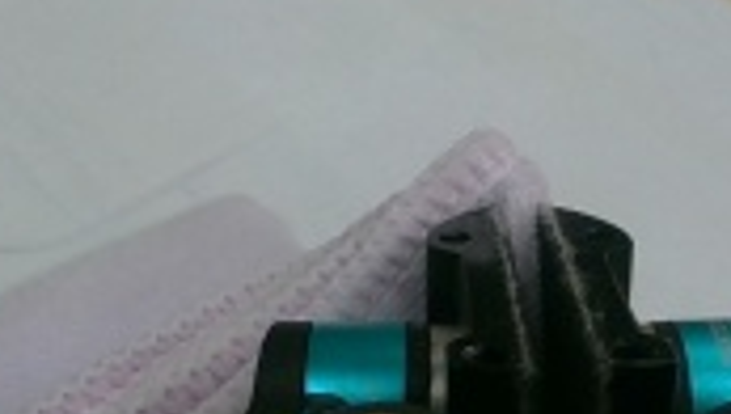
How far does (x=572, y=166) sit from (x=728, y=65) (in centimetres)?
6.7

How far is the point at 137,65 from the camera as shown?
0.281 metres

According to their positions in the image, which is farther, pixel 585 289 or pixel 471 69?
pixel 471 69

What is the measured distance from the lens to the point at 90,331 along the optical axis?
0.713 ft

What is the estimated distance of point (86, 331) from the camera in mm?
217

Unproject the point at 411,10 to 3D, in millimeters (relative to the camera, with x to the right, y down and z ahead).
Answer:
(15, -62, 294)

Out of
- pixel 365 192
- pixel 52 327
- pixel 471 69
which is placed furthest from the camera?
pixel 471 69

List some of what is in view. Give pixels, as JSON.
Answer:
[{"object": "stitched hem", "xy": [166, 365]}]

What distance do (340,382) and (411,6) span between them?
0.754ft

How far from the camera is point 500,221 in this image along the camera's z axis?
0.372 feet

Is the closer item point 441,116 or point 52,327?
point 52,327

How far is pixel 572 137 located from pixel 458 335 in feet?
0.593

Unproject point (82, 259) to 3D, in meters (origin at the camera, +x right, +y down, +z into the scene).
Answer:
(-0.069, 0.013, 0.231)

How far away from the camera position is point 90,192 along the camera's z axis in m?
0.247

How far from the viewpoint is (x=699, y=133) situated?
0.829 feet

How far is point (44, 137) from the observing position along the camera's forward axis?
0.262 metres

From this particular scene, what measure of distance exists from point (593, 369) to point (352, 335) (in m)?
0.022

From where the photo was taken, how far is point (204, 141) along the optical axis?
0.258 metres
